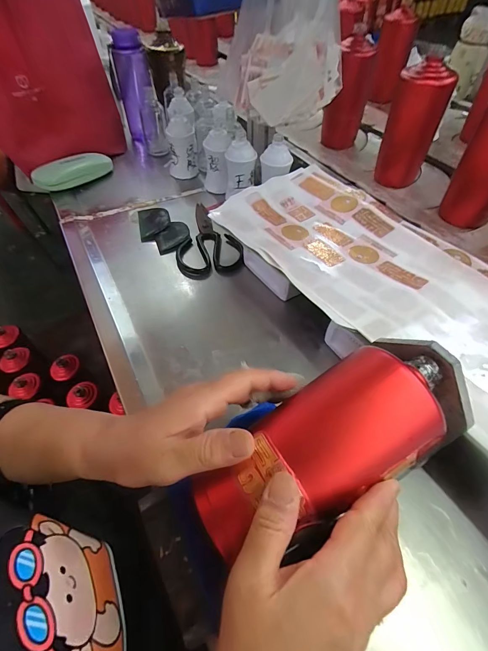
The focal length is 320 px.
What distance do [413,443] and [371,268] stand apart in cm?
26.5

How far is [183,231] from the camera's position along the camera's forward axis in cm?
54.3

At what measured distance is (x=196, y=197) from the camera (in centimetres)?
63.4

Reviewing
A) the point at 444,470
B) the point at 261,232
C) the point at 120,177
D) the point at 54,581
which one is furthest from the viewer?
the point at 120,177

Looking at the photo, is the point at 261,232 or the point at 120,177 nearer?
the point at 261,232

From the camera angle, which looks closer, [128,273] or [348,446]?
[348,446]

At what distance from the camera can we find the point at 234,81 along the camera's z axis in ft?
1.574

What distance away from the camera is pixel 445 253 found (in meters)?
0.431

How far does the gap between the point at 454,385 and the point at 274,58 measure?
476mm

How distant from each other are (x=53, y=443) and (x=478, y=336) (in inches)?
16.20

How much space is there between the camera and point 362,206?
0.484 m

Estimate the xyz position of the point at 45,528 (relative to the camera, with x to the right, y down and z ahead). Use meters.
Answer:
(-0.141, 0.144, 0.229)

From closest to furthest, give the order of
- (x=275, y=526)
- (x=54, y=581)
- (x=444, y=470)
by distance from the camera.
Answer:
(x=275, y=526) → (x=54, y=581) → (x=444, y=470)

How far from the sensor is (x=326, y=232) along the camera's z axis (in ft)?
1.549

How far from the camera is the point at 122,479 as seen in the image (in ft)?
0.707

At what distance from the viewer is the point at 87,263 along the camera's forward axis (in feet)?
1.593

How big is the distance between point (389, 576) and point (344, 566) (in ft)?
0.148

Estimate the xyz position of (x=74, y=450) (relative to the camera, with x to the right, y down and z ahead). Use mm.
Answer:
(-121, 89, 230)

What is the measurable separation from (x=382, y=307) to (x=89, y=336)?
1.035 meters

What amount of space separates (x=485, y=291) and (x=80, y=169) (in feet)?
2.256

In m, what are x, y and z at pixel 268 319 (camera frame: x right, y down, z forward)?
(0.034, -0.008, 0.436)

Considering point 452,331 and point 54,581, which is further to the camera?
point 452,331

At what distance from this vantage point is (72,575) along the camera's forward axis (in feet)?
0.717
